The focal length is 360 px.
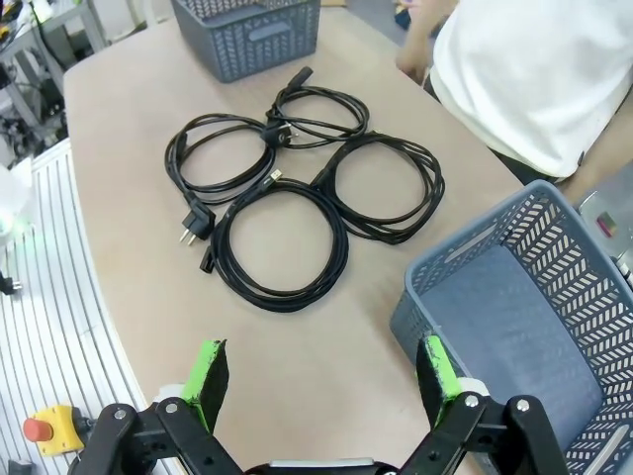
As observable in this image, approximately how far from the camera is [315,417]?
349 mm

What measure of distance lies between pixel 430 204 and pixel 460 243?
0.448 feet

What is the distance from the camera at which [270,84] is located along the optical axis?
0.582 meters

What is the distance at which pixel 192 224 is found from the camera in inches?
16.50

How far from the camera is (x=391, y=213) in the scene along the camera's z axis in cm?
46.1

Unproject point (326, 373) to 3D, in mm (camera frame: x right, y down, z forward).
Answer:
(11, 138, 371)

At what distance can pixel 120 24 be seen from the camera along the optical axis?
1590 millimetres

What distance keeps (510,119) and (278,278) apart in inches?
16.28

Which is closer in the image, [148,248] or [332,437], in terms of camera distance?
[332,437]

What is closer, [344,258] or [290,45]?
[344,258]

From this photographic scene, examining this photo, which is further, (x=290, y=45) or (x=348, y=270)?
(x=290, y=45)

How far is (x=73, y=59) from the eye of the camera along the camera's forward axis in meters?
1.498

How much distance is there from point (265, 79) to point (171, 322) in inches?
17.36

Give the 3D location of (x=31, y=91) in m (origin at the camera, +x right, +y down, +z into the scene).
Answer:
(-1.561, -0.843, 1.365)

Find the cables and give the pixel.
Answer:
[272,178]

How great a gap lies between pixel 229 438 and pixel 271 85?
0.544 metres

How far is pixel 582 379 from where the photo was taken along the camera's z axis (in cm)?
35.2

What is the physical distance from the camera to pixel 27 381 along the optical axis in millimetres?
466
